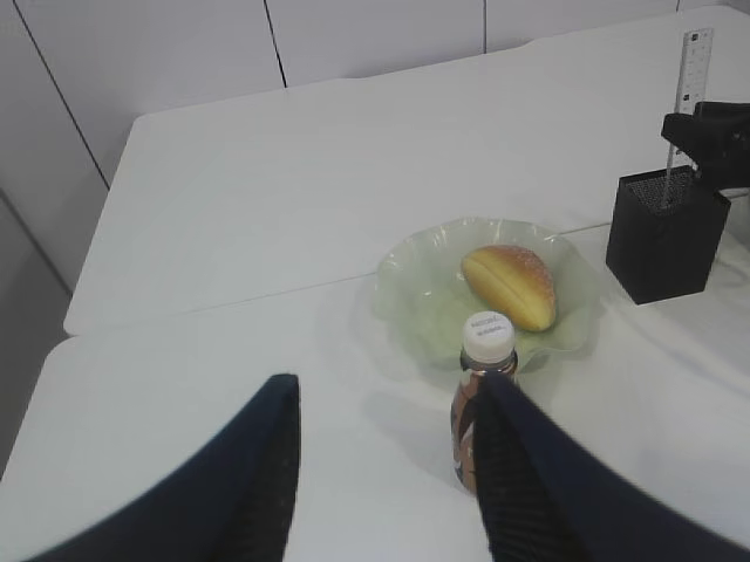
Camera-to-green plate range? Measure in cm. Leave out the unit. 61
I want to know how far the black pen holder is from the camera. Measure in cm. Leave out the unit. 52
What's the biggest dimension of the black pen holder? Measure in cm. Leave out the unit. 13
